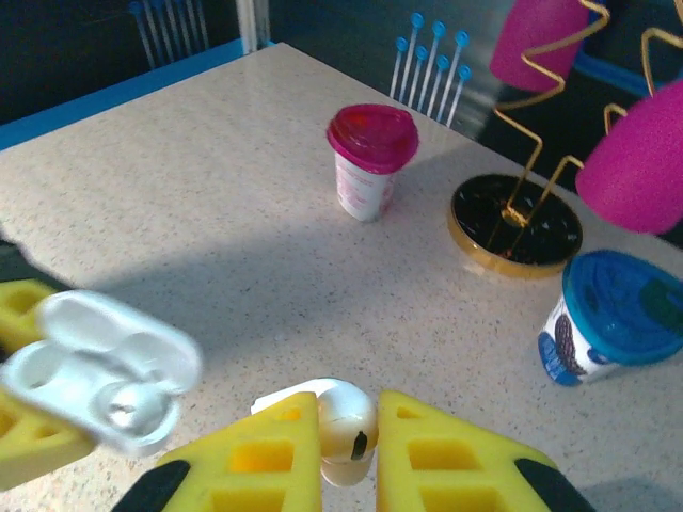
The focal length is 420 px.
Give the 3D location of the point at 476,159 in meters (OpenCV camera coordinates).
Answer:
(0.189, -0.143, 0.590)

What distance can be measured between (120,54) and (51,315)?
0.659 meters

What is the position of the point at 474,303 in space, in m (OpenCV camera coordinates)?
(0.137, 0.045, 0.436)

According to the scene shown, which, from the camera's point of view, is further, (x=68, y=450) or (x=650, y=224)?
(x=650, y=224)

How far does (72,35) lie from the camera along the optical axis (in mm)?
590

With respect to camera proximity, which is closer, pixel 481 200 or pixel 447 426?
pixel 447 426

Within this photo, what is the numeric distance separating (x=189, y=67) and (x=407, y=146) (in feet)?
1.619

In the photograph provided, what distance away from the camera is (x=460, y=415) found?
0.360 meters

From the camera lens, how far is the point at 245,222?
1.596 ft

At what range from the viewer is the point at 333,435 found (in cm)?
8.4

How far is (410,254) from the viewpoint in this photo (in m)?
0.471

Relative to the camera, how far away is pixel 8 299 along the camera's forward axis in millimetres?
156

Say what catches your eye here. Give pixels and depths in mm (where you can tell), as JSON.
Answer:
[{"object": "gold wire stand", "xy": [518, 224]}, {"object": "pink-lidded cup", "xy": [369, 160], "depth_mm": 413}, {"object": "loose earbud", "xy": [339, 414], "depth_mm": 86}, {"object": "blue-lidded cup", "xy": [610, 320], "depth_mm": 311}]

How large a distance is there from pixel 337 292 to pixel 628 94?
0.390m

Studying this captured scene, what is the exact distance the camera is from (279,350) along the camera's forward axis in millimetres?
389

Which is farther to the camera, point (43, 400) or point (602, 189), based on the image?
point (602, 189)

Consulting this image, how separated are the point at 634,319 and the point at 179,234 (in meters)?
0.439

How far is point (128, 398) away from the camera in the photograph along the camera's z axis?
0.460ft
